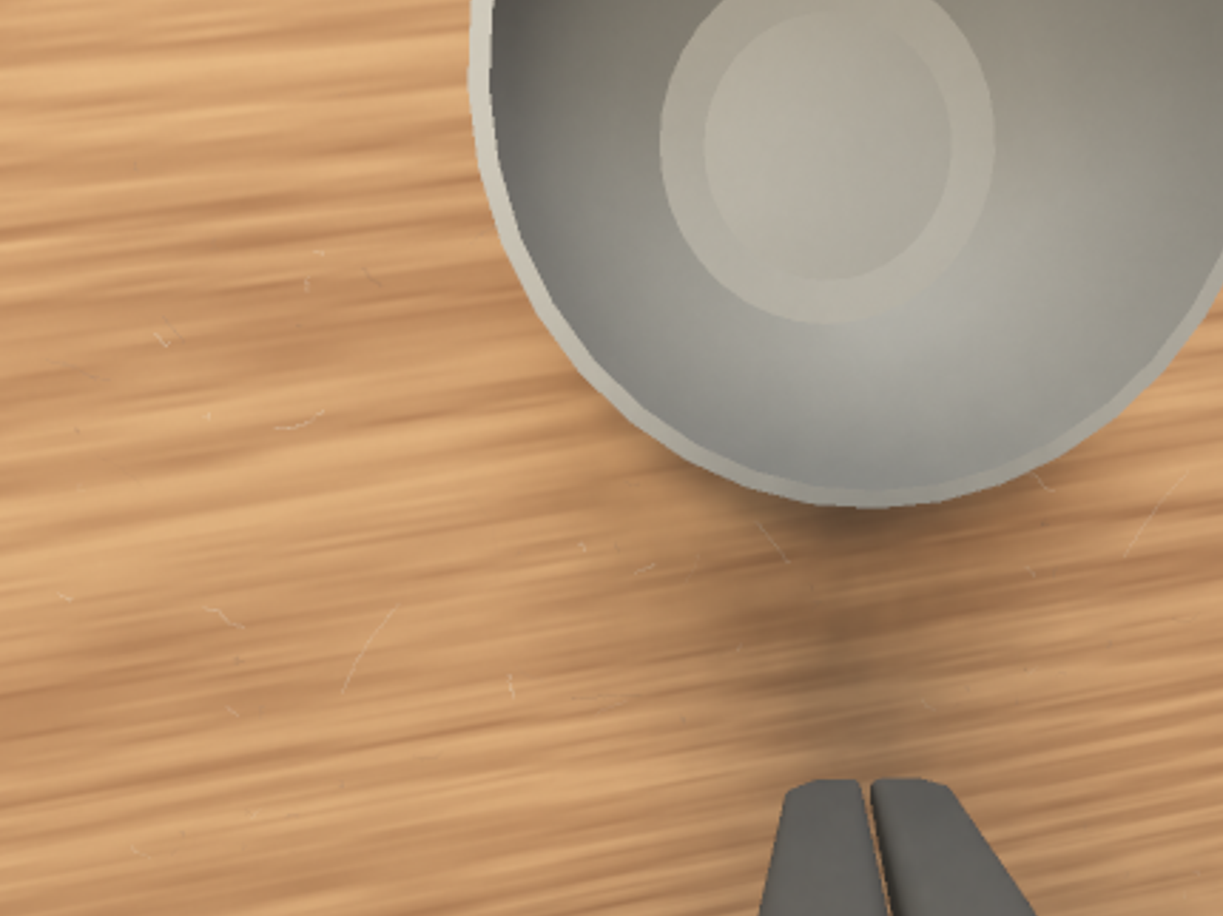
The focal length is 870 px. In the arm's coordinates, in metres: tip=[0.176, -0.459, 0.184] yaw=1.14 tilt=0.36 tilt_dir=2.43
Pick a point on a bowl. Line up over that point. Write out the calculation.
Bowl: at (874, 89)
Where the gripper would land: (729, 533)
Gap right in the image ≈ 0.029 m
Gap up in the image ≈ 0.089 m
Image right, in the arm's axes = (cos(yaw), sin(yaw)) = (cos(1.14), sin(1.14)) = (0.418, 0.909)
Image up, in the arm's axes = (-sin(yaw), cos(yaw)) = (-0.909, 0.418)
Move = gap right × image right + gap up × image up = 0.029 × (0.418, 0.909) + 0.089 × (-0.909, 0.418) = (-0.069, 0.064) m
Target = tip + move = (0.176, -0.459) + (-0.069, 0.064) = (0.107, -0.395) m
Length of the move = √((-0.069)² + 0.064²) = 0.094 m
Already lined up (within 0.02 m)? 0.094 ≥ 0.02, so no
